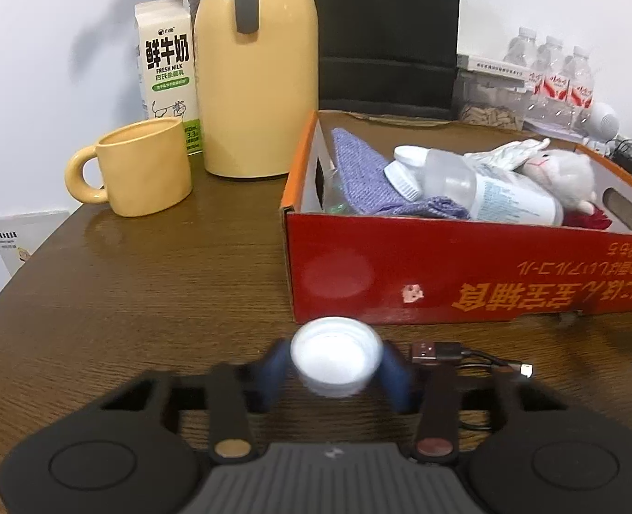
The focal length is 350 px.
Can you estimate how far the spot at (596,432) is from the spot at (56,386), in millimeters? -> approx. 234 millimeters
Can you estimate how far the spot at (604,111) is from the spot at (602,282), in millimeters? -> approx. 545 millimeters
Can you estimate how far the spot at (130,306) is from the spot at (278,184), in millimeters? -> approx. 201 millimeters
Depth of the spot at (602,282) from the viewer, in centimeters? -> approx. 15.9 centimeters
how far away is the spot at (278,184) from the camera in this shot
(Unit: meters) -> approx. 0.350 meters
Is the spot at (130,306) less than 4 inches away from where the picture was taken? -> no
